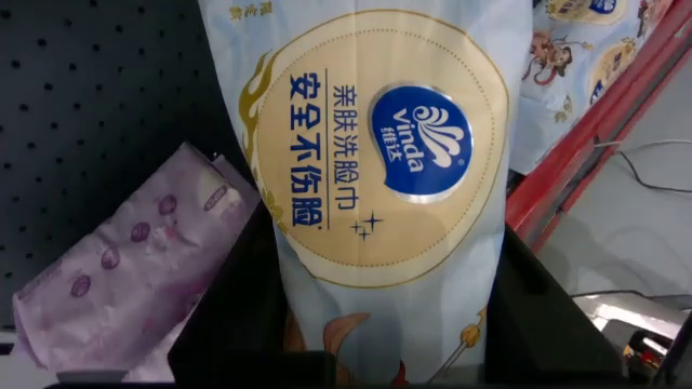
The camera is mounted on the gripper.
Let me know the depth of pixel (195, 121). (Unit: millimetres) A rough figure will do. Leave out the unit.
397

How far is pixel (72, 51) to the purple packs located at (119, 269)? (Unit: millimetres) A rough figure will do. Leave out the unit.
185

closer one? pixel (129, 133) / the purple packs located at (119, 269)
purple packs located at (119, 269)

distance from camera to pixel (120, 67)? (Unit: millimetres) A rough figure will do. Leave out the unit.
324

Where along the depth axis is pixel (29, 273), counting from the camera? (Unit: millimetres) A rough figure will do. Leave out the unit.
364

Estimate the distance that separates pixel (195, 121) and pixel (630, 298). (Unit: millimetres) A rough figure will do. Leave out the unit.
1088

